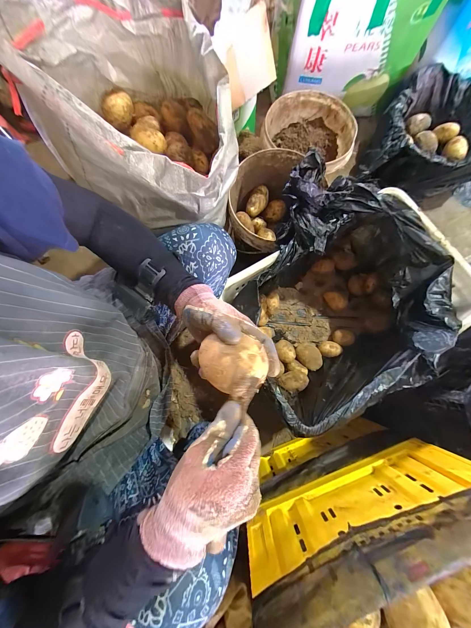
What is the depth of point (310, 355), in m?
0.673
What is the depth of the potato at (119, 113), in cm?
41.8
